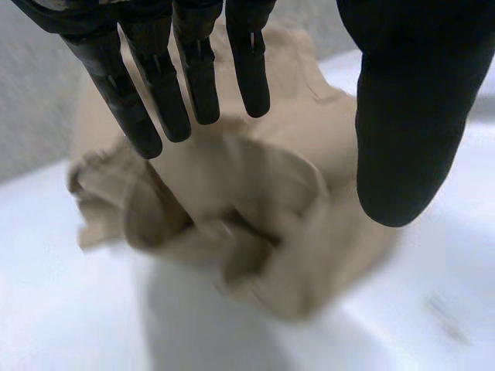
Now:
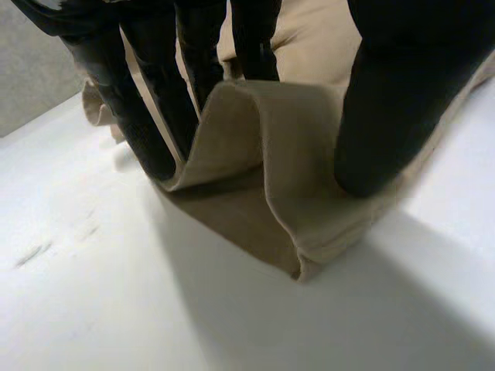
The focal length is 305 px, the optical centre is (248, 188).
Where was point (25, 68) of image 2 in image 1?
[6, 134]
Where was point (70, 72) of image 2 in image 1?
[53, 142]
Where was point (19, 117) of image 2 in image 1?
out of view
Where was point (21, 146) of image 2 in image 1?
out of view
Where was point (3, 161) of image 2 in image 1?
out of view
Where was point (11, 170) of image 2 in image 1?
out of view
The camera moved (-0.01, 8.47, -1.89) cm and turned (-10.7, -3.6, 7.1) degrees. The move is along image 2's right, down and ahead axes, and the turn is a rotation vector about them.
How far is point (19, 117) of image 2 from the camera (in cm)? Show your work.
Same point in image 1: out of view, so can't triangulate
Estimated depth ≈ 64.0 cm
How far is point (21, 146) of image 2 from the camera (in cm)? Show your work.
Same point in image 1: out of view, so can't triangulate
Estimated depth ≈ 54.9 cm
